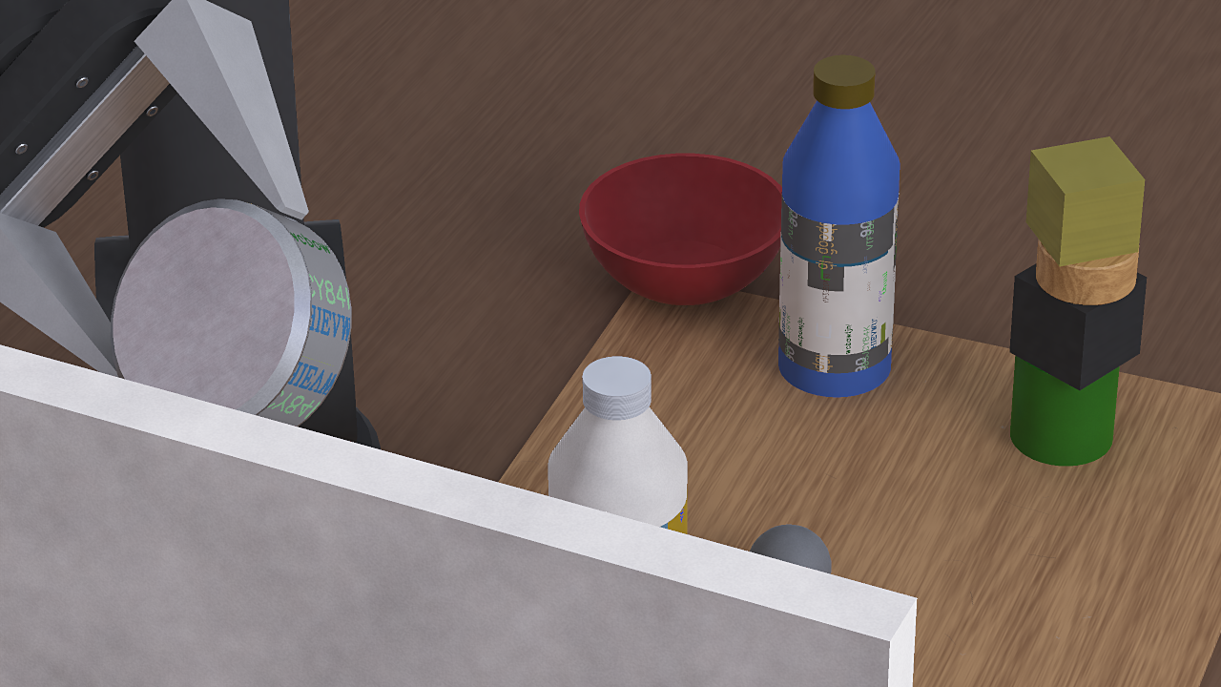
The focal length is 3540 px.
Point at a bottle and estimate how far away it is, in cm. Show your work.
Position in the image: (838, 239)
Edge pixels: (781, 224), (897, 227)
Apparent span = sqrt((897 - 781)^2 + (227 - 224)^2) = 116 px
Physical span ≈ 5.7 cm
Distance = focal length * physical span / apparent span = 3540 * 5.7 / 116 = 173.9 cm
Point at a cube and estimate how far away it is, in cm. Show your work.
Position in the image: (1074, 331)
Edge pixels: (1011, 322), (1140, 333)
Apparent span = sqrt((1140 - 1011)^2 + (333 - 322)^2) = 129 px
Physical span ≈ 6.3 cm
Distance = focal length * physical span / apparent span = 3540 * 6.3 / 129 = 172.9 cm
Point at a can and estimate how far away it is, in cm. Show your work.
Position in the image: (234, 311)
Edge pixels: (123, 273), (349, 336)
Apparent span = sqrt((349 - 123)^2 + (336 - 273)^2) = 235 px
Physical span ≈ 8.7 cm
Distance = focal length * physical span / apparent span = 3540 * 8.7 / 235 = 131.1 cm
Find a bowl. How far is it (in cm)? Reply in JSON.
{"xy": [683, 225], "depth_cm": 191.7}
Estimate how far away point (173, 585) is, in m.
1.046
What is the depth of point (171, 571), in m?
1.043
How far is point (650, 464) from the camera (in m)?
1.550
